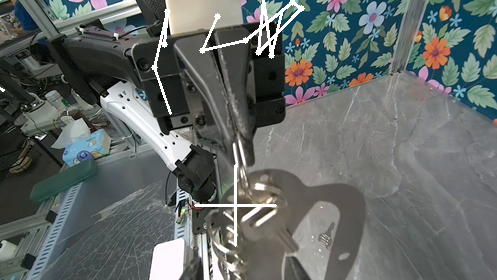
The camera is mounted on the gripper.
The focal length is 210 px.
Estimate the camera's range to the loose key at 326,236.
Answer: 43.5cm
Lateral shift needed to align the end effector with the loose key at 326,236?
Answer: 17.7cm right
